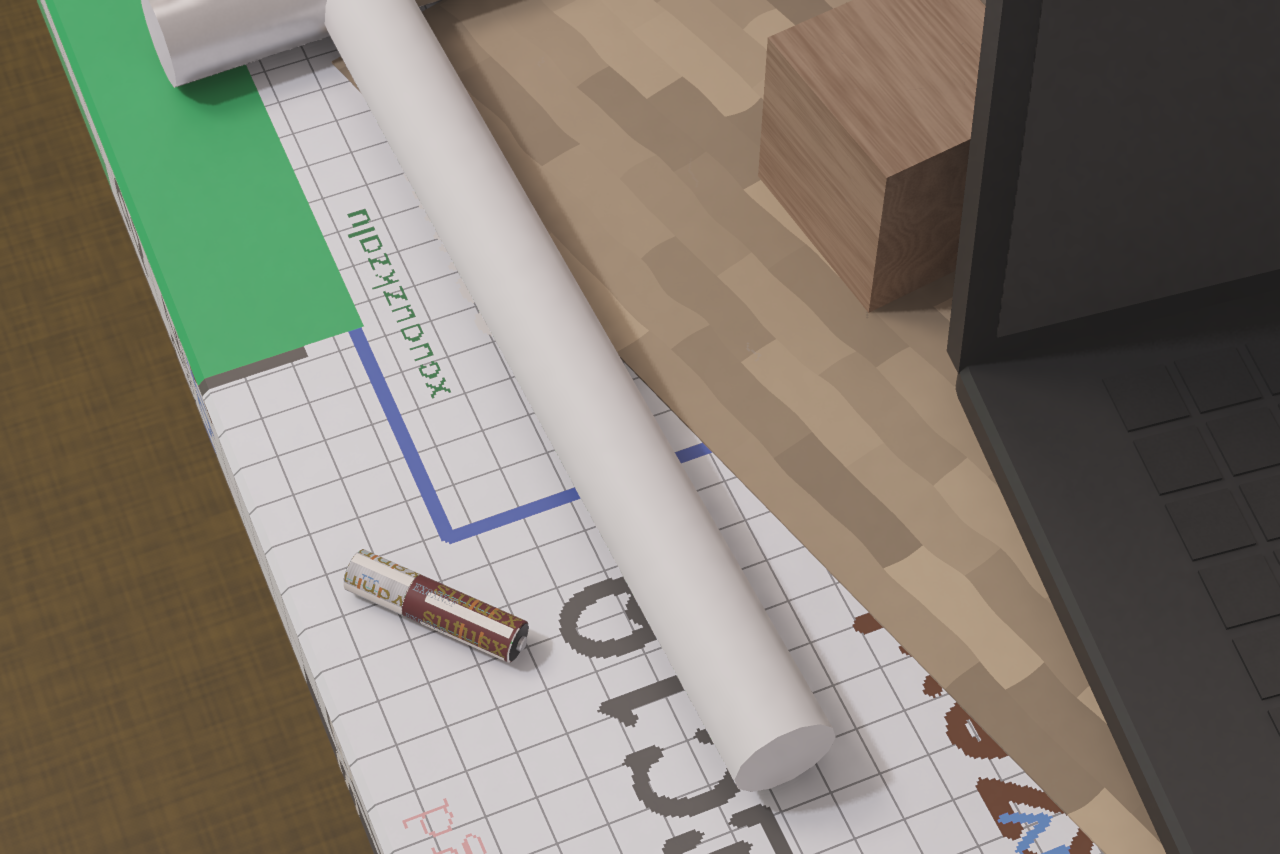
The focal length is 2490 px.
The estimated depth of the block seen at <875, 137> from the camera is 59.8 cm.
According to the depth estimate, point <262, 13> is 66.4 cm from the camera.
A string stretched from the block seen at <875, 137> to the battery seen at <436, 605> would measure 15.3 cm.
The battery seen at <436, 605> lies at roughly 57.4 cm from the camera.
